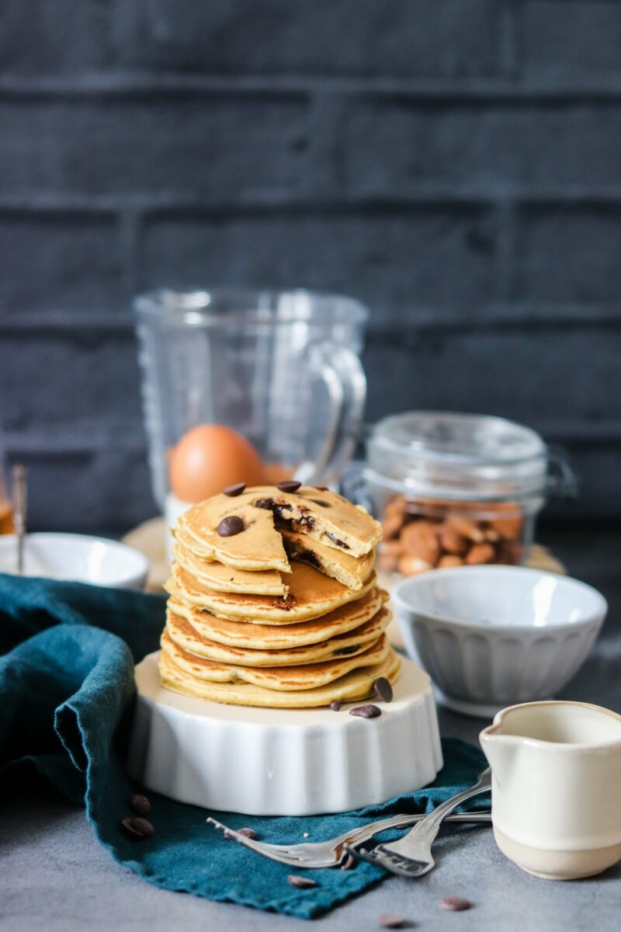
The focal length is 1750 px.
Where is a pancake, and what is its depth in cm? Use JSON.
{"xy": [280, 698], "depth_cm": 79.1}
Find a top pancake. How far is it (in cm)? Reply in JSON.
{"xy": [275, 517], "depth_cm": 83.0}
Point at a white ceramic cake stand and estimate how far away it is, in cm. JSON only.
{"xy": [281, 749], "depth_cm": 78.0}
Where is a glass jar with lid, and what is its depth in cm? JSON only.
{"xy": [456, 489], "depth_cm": 106.4}
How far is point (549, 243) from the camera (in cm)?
134.6
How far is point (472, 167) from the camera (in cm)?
132.8
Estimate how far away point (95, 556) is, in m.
1.020
